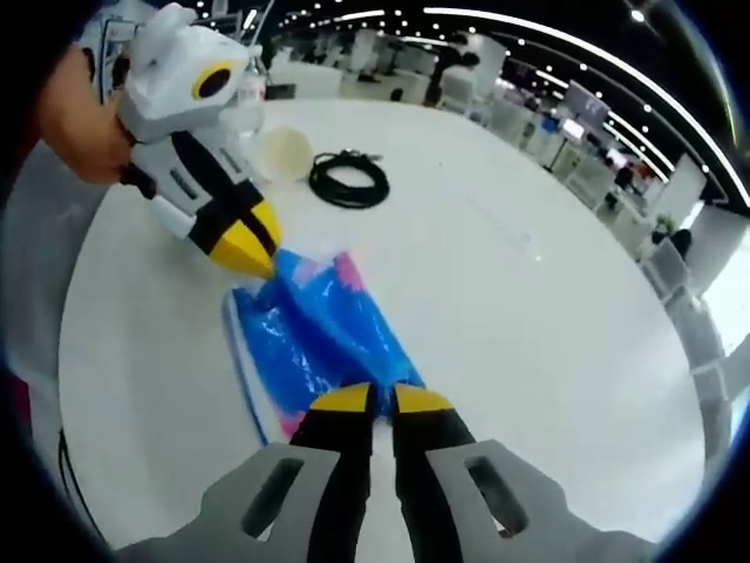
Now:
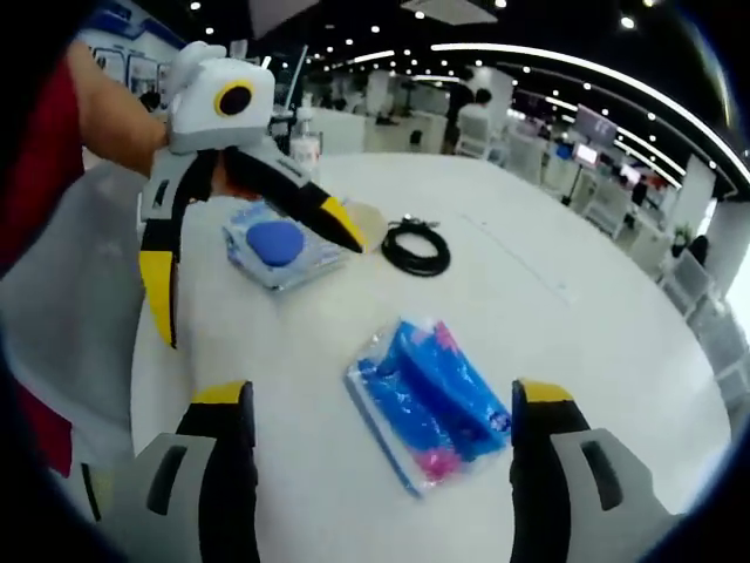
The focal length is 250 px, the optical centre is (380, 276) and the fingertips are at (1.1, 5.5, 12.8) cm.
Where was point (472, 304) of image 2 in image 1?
[404, 241]
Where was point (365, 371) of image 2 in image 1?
[240, 302]
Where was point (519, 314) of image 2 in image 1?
[464, 260]
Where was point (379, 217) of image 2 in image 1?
[307, 146]
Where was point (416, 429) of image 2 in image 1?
[288, 381]
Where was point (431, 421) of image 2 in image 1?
[305, 372]
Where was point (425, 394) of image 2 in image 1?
[310, 337]
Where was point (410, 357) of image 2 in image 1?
[291, 292]
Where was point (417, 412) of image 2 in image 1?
[293, 359]
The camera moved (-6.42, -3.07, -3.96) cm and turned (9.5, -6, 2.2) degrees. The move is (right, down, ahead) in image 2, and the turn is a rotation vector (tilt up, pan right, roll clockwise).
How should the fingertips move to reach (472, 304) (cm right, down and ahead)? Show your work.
In image 1: (404, 241)
Lens distortion: too large to triangulate
Estimated depth ≈ 29.0 cm
Right of the camera ≈ 11.4 cm
Down from the camera ≈ 3.5 cm
Offset = (right, down, depth) − fingertips = (11.4, 3.5, 29.0) − (1.1, 5.5, 12.8) = (10.3, -2.0, 16.2) cm
Is that point where the fingertips would close? no
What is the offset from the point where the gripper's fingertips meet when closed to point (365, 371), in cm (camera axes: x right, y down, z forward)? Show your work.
In image 1: (240, 302)
Lens distortion: too large to triangulate
Estimated depth ≈ 19.6 cm
Right of the camera ≈ -1.3 cm
Down from the camera ≈ 7.9 cm
Offset = (right, down, depth) − fingertips = (-1.3, 7.9, 19.6) − (1.1, 5.5, 12.8) = (-2.4, 2.4, 6.8) cm
Is that point where the fingertips would close? no
